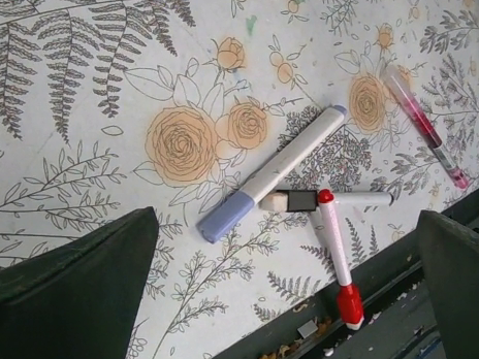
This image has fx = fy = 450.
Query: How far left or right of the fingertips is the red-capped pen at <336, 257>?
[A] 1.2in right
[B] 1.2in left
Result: [A] 1.2in right
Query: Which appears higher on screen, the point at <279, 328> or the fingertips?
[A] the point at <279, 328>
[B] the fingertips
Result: [B] the fingertips
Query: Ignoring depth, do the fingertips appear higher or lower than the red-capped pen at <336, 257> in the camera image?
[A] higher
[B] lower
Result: [A] higher
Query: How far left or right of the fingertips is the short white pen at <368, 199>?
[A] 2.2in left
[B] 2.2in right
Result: [B] 2.2in right
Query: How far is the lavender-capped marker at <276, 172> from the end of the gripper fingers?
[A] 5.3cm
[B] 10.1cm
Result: [B] 10.1cm
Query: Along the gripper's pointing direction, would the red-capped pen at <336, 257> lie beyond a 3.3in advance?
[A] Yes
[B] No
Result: [B] No
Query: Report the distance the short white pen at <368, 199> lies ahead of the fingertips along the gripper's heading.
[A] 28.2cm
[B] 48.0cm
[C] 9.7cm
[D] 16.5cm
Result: [C] 9.7cm
